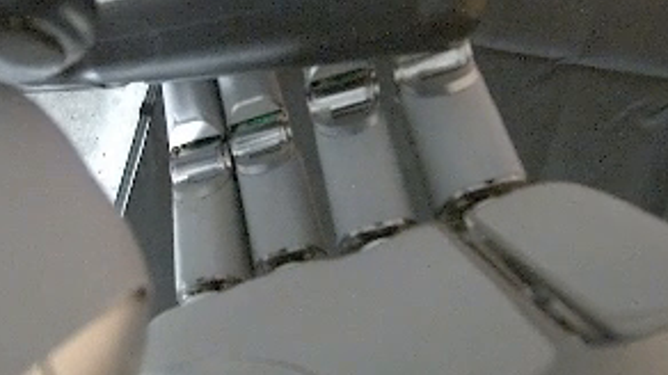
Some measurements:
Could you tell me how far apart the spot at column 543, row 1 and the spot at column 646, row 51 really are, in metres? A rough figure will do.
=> 0.10 m.
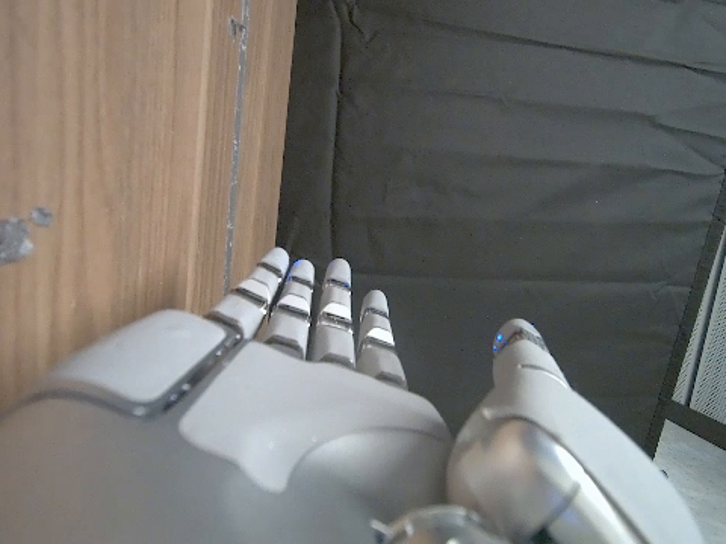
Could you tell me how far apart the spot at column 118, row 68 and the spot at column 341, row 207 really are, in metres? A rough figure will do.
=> 0.44 m.
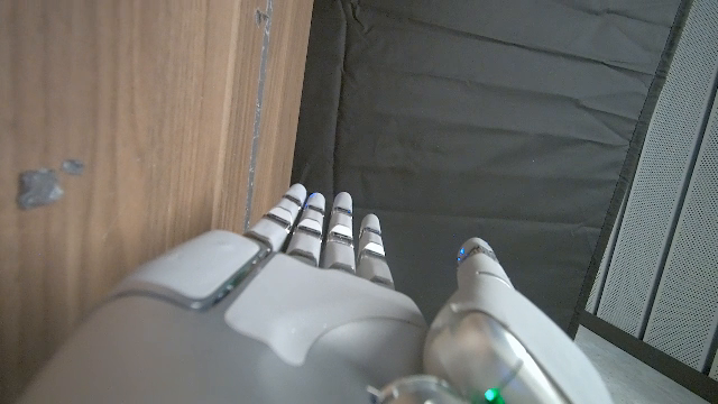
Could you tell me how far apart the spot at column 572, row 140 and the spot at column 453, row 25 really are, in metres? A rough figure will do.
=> 0.39 m.
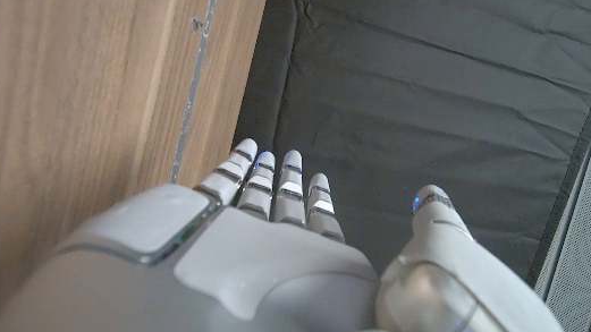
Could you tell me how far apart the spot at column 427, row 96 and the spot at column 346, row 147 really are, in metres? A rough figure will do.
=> 0.22 m.
